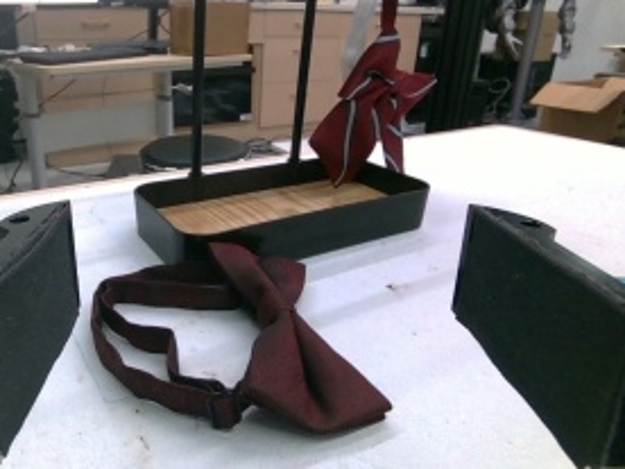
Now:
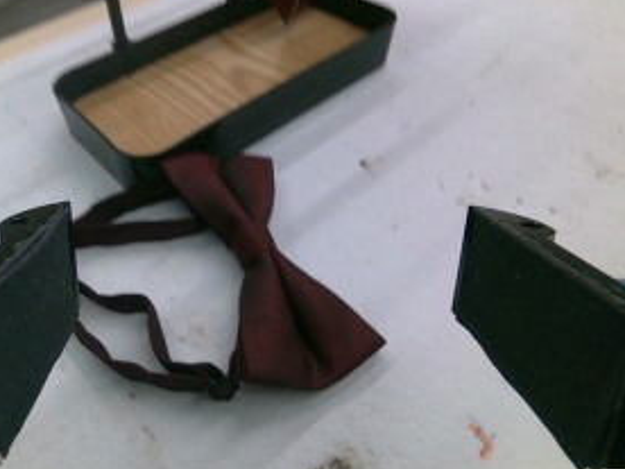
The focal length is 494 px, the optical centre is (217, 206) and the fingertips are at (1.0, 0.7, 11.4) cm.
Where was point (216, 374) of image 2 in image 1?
[219, 389]
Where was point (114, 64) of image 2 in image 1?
[186, 188]
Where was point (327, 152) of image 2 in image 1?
[357, 275]
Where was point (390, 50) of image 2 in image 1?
[425, 218]
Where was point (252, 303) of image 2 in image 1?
[265, 343]
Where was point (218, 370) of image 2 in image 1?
[222, 385]
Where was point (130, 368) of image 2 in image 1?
[138, 375]
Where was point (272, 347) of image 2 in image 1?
[278, 378]
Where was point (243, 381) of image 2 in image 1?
[245, 414]
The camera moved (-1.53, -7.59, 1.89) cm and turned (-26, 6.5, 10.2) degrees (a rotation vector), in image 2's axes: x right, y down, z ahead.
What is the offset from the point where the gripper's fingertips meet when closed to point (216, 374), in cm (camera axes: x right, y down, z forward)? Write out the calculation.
In image 1: (219, 389)
Lens distortion: small
Corrected for the turn = (219, 389) rotated by (26, -6.5, -10.2) degrees = (175, 160)
Parallax in y = 160 − 374 = -214 px
Pixels from centre = 160 − 206 = -46 px
Depth = (focal length × move down − pixels from centre × move ahead) ÷ parallax = (494 × (-7.59) − (-46) × 1.89) ÷ (-214) = (-3749.46 − (-86.94)) ÷ (-214) = -3662.52 ÷ (-214) = 17.1 cm
Right of the camera = (x − centre x) × depth ÷ focal length = (216 − 217) × 17.1 ÷ 494 = 0.0 cm
Down from the camera = (y − centre y) × depth ÷ focal length = (374 − 206) × 17.1 ÷ 494 = 5.8 cm
Offset = (right, down, depth) − fingertips = (0.0, 5.8, 17.1) − (1.0, 0.7, 11.4) = (-1.0, 5.1, 5.7) cm
Between the fingers? no
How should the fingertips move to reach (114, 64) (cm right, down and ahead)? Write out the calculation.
In image 1: (186, 188)
Lens distortion: small
Corrected for the turn = (186, 188) rotated by (26, -6.5, -10.2) degrees = (95, -46)
Parallax in y = -46 − 64 = -110 px
Pixels from centre = -46 − 206 = -252 px
Depth = (focal length × move down − pixels from centre × move ahead) ÷ parallax = (494 × (-7.59) − (-252) × 1.89) ÷ (-110) = (-3749.46 − (-476.28)) ÷ (-110) = -3273.18 ÷ (-110) = 29.8 cm
Right of the camera = (x − centre x) × depth ÷ focal length = (114 − 217) × 29.8 ÷ 494 = -6.2 cm
Down from the camera = (y − centre y) × depth ÷ focal length = (64 − 206) × 29.8 ÷ 494 = -8.6 cm
Offset = (right, down, depth) − fingertips = (-6.2, -8.6, 29.8) − (1.0, 0.7, 11.4) = (-7.2, -9.3, 18.4) cm
Between the fingers? no
